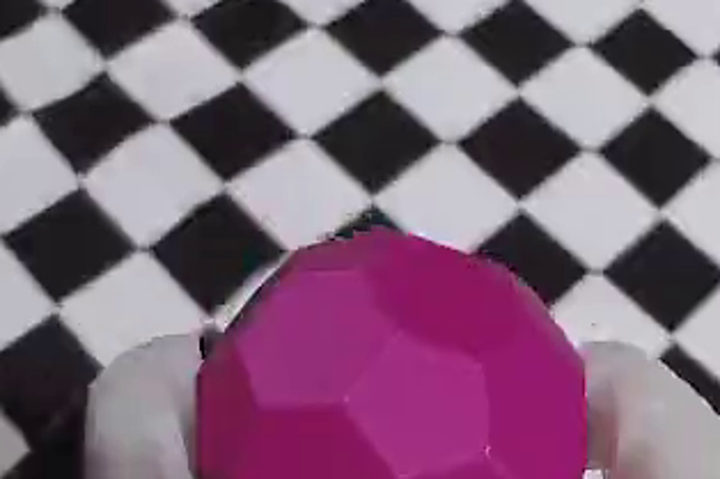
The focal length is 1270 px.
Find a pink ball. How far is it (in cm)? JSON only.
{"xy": [395, 393], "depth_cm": 10.8}
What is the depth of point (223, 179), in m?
0.237
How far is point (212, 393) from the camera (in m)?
0.115
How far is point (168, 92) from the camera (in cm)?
24.7
